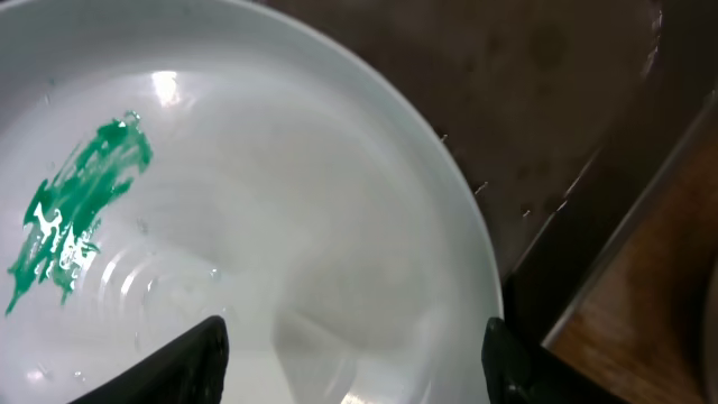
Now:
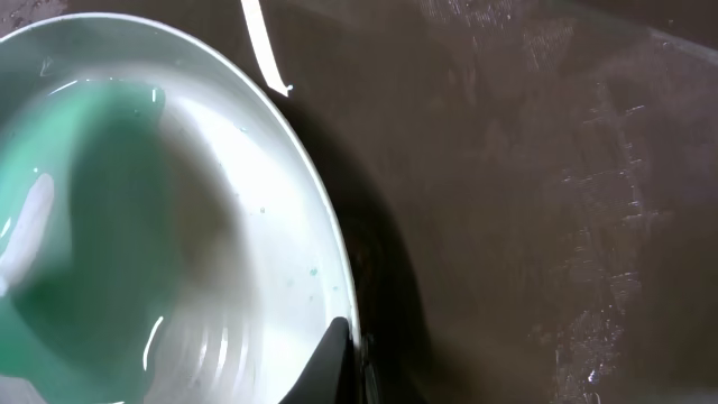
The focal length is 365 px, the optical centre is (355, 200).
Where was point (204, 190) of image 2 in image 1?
out of view
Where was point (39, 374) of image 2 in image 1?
out of view
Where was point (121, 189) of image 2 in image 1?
out of view
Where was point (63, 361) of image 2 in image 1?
out of view
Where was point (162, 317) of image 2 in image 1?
out of view
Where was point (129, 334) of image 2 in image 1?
out of view
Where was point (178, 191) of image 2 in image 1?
out of view
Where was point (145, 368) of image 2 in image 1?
out of view
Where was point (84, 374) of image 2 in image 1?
out of view
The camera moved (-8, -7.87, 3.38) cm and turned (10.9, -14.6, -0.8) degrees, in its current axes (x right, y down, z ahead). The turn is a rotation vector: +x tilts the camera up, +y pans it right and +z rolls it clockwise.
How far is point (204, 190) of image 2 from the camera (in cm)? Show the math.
In image 1: out of view, so can't triangulate
Depth by eye ≈ 11.2 cm
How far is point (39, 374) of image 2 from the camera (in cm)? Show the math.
In image 1: out of view, so can't triangulate
Depth by eye ≈ 12.8 cm
